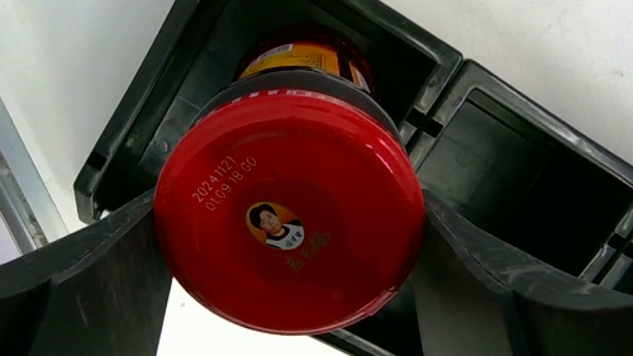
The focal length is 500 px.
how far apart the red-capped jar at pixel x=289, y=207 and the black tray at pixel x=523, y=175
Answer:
around 23.6 cm
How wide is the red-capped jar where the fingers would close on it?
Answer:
around 6.3 cm
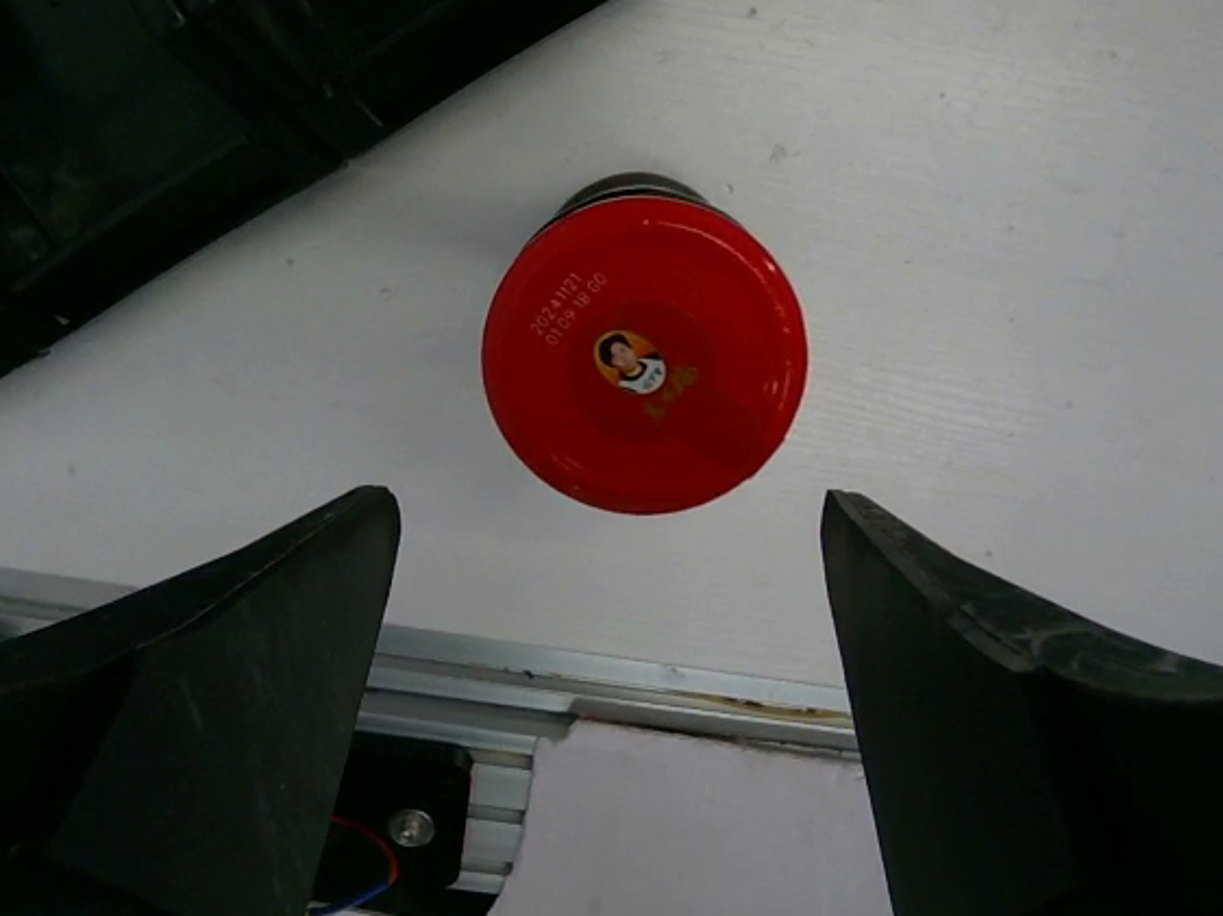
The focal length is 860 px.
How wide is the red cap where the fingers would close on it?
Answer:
around 6.4 cm
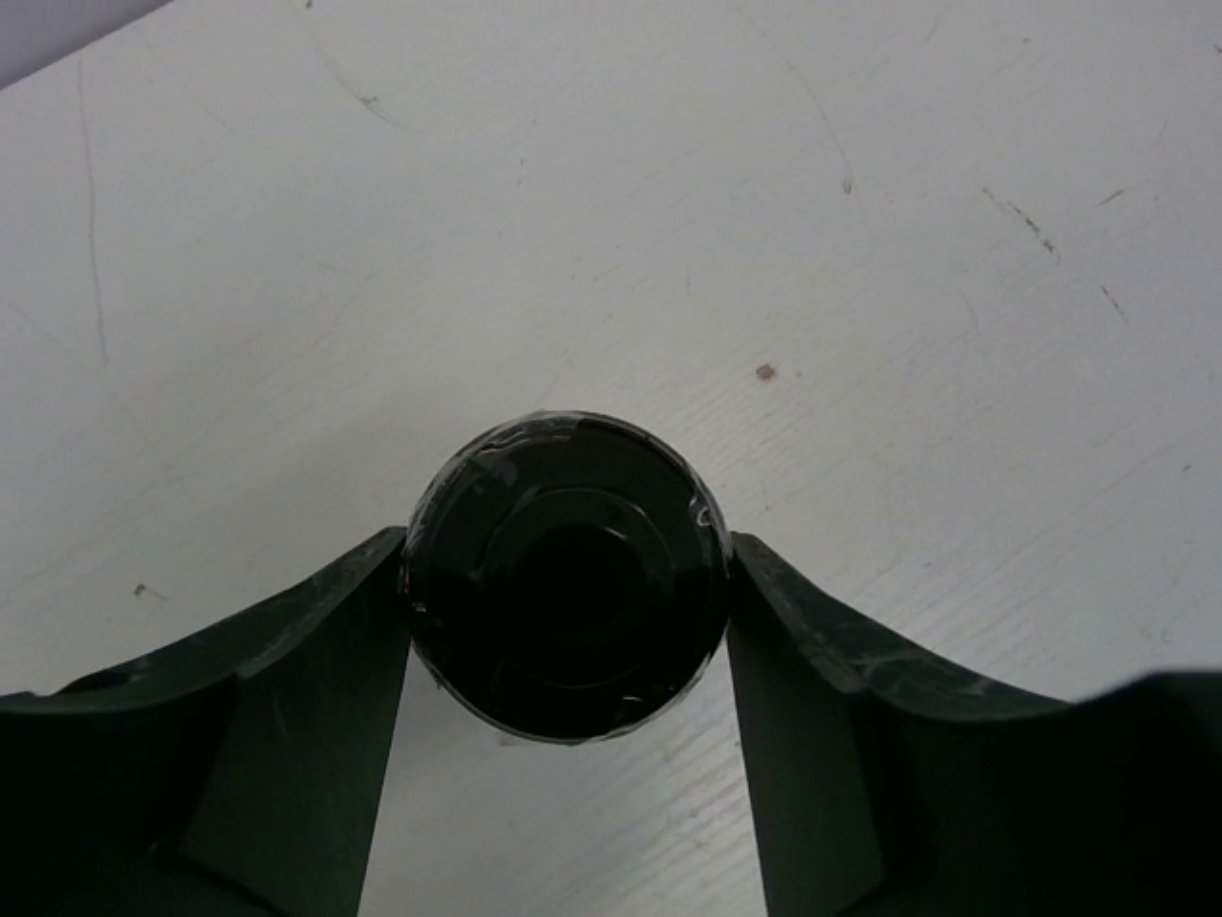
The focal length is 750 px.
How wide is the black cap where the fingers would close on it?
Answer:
around 5.5 cm
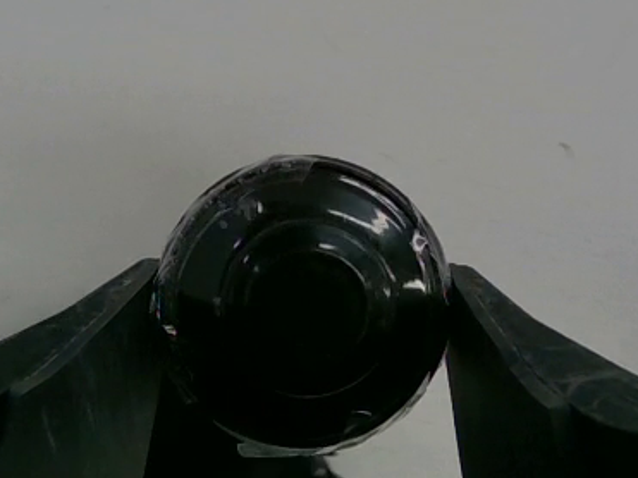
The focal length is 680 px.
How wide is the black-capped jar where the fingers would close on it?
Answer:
around 5.7 cm
